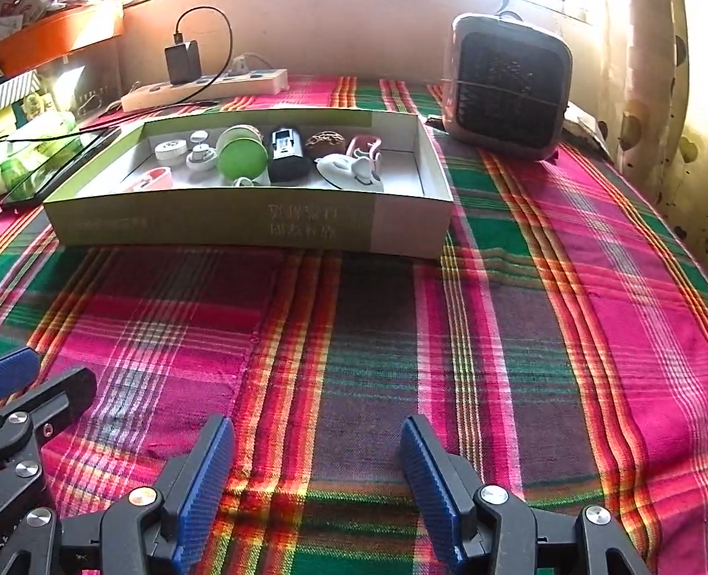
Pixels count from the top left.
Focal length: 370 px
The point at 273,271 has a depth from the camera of 18.2 cm.
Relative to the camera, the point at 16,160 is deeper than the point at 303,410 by 14.1 cm.
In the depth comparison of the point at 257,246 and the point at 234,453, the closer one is the point at 234,453.
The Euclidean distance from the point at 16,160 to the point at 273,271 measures 36.8 cm.
